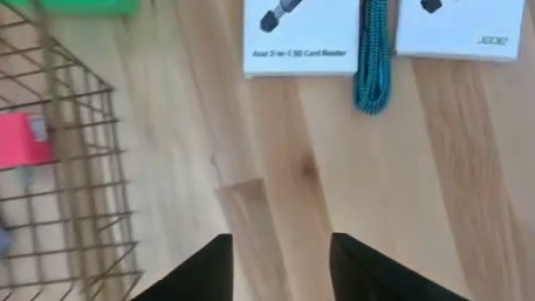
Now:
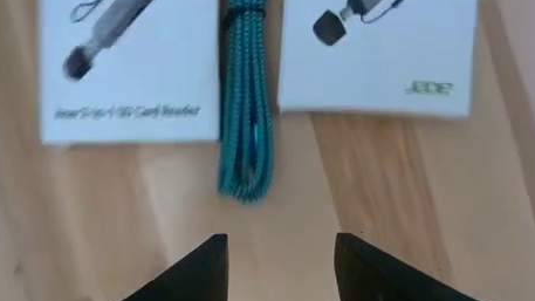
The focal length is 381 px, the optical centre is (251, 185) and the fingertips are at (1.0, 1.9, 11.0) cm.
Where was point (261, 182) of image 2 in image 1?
[382, 102]
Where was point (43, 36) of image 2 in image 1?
[246, 4]
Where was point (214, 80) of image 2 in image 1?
[356, 34]
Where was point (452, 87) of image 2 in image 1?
[507, 40]
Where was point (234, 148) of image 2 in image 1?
[366, 78]
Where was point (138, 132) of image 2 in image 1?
[306, 67]
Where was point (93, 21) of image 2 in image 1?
out of view
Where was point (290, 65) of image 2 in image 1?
[405, 25]
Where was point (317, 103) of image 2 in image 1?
[420, 50]
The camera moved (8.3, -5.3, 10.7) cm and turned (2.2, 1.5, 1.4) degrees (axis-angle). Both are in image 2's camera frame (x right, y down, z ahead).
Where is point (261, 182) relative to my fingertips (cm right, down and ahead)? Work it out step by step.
In image 1: (382, 102)
Lens distortion: small
With the camera's turn undone = (382, 102) rotated by (-2.2, -1.5, -1.4) degrees = (368, 115)
Disparity in x = 368 - 261 = 107 px
Pixels from centre = 368 - 251 = 117 px
Depth = (focal length * move right - pixels from centre * move ahead) / disparity = (381 * 8.3 - 117 * 10.7) / 107 = (3162.3 - 1251.9) / 107 = 1910.4 / 107 = 17.9 cm
Right of the camera = (x - centre x) * depth / focal length = (261 - 251) * 17.9 / 381 = 0.5 cm
Down from the camera = (y - centre y) * depth / focal length = (182 - 185) * 17.9 / 381 = -0.1 cm
From the fingertips = (right, down, depth) - fingertips = (0.5, -0.1, 17.9) - (1.0, 1.9, 11.0) = (-0.5, -2.0, 6.9) cm
Between the fingers? no
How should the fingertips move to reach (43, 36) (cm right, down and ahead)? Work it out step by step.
In image 1: (246, 4)
Lens distortion: small
With the camera's turn undone = (246, 4) rotated by (-2.2, -1.5, -1.4) degrees = (232, 22)
Disparity in x = 232 - 43 = 189 px
Pixels from centre = 232 - 251 = -19 px
Depth = (focal length * move right - pixels from centre * move ahead) / disparity = (381 * 8.3 - (-19) * 10.7) / 189 = (3162.3 - (-203.3)) / 189 = 3365.6 / 189 = 17.8 cm
Right of the camera = (x - centre x) * depth / focal length = (43 - 251) * 17.8 / 381 = -9.7 cm
Down from the camera = (y - centre y) * depth / focal length = (36 - 185) * 17.8 / 381 = -7.0 cm
From the fingertips = (right, down, depth) - fingertips = (-9.7, -7.0, 17.8) - (1.0, 1.9, 11.0) = (-10.7, -8.9, 6.8) cm
Between the fingers? no
